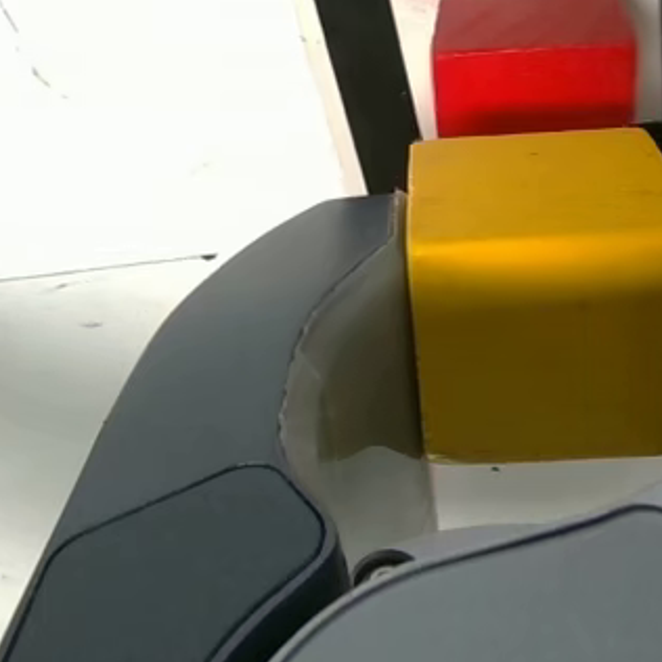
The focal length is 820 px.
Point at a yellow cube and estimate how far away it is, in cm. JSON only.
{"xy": [554, 241], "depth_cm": 10.4}
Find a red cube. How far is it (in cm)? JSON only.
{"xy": [526, 57], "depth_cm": 15.7}
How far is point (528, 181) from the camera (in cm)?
12.0
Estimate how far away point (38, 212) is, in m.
0.24
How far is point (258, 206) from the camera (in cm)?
23.1
